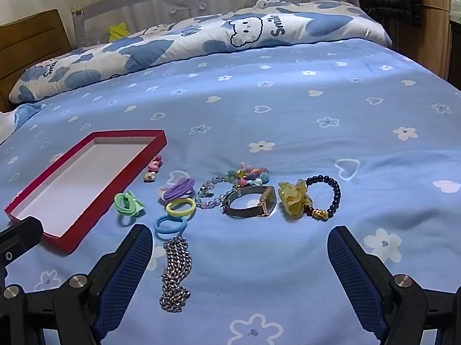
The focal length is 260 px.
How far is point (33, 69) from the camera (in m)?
1.15
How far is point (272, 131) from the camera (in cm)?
46.0
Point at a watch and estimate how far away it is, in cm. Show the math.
Location: (266, 204)
Endpoints: (223, 201), (276, 201)
Size in pixels = 276 - 223 = 53 px
Actual size: about 6.4 cm
Distance from the camera = focal length * actual size / size in pixels = 260 * 6.4 / 53 = 31.4 cm
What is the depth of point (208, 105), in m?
0.60
